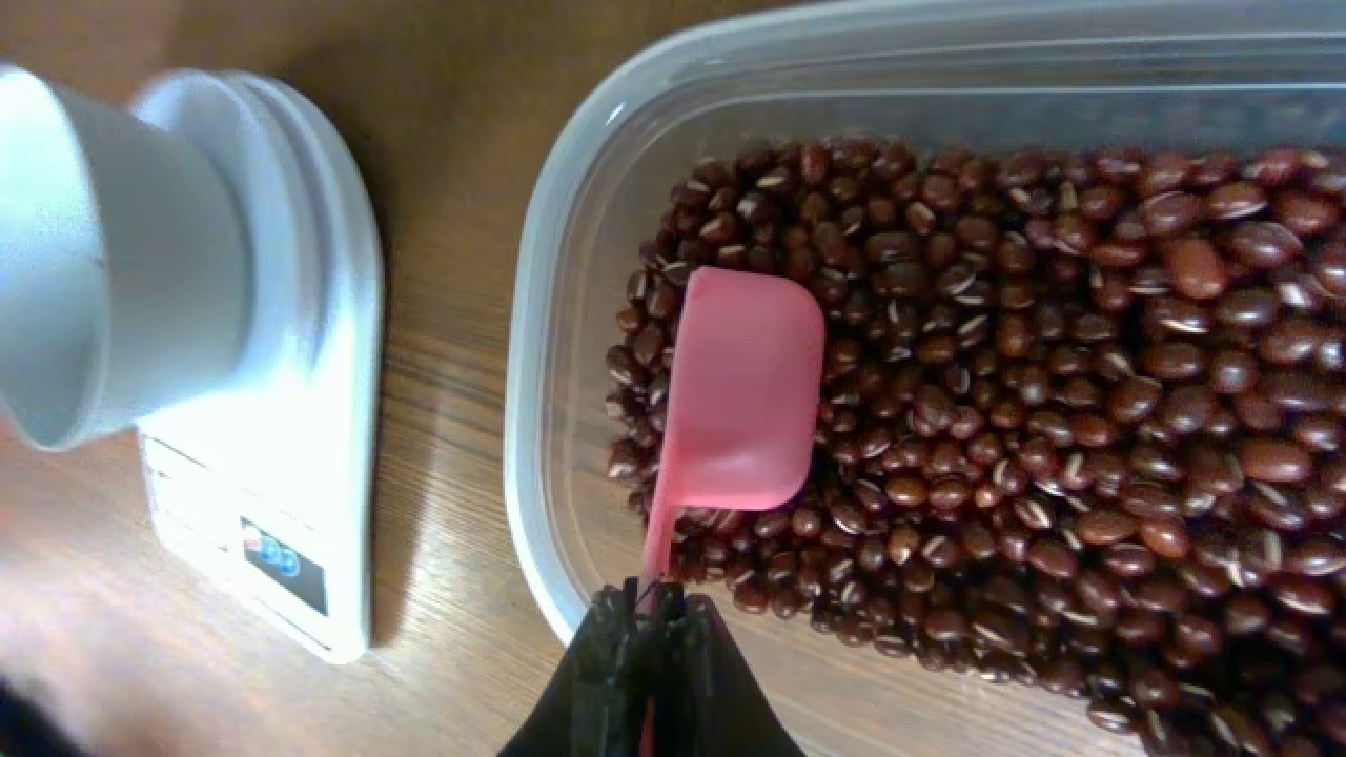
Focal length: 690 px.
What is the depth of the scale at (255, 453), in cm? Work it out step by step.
Physical span ~ 22.2 cm
Opposite edges: (254, 77), (265, 617)
Span in pixels = sqrt((265 - 254)**2 + (617 - 77)**2) = 540 px
Depth = focal length * physical span / span in pixels = 690 * 22.2 / 540 = 28.4 cm
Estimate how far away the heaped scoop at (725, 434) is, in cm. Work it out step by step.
Physical span ~ 2.4 cm
Opposite edges: (667, 426), (810, 448)
Span in pixels = sqrt((810 - 667)**2 + (448 - 426)**2) = 145 px
Depth = focal length * physical span / span in pixels = 690 * 2.4 / 145 = 11.4 cm
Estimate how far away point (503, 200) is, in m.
0.226
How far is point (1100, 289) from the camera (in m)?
0.105
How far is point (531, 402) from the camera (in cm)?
12.7
